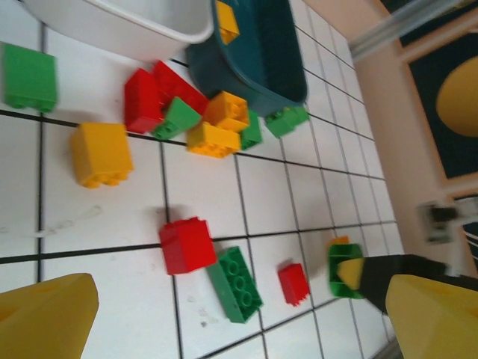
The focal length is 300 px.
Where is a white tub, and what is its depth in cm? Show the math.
Position in the image: (145, 30)
Edges: (56, 30), (212, 30)
Size in pixels = 212 − 56 = 156 px
Physical size ≈ 13.2 cm
Distance = focal length × physical size / size in pixels = 300 × 13.2 / 156 = 25.4 cm
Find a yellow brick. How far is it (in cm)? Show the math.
Position in the image: (100, 149)
Edges: (73, 158), (129, 149)
Size in pixels = √((129 − 73)² + (158 − 149)²) = 57 px
Physical size ≈ 4.1 cm
Distance = focal length × physical size / size in pixels = 300 × 4.1 / 57 = 21.6 cm
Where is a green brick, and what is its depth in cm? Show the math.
Position in the image: (28, 69)
Edges: (30, 49), (30, 107)
Size in pixels = 107 − 49 = 58 px
Physical size ≈ 4.2 cm
Distance = focal length × physical size / size in pixels = 300 × 4.2 / 58 = 21.7 cm
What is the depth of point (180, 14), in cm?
31.6
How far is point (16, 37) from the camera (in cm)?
22.1
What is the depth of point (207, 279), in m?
0.280
